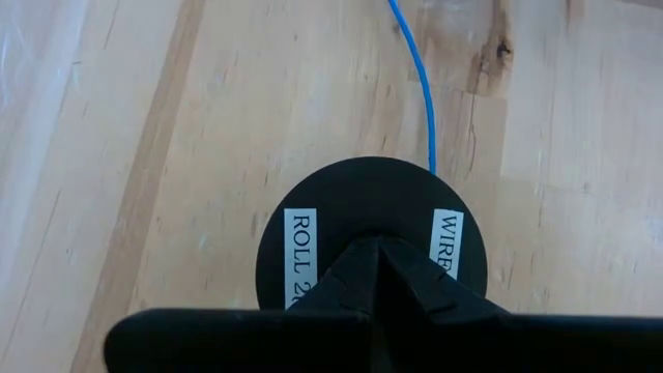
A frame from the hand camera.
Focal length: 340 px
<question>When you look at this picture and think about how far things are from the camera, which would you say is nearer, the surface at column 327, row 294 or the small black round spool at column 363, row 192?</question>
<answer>surface at column 327, row 294</answer>
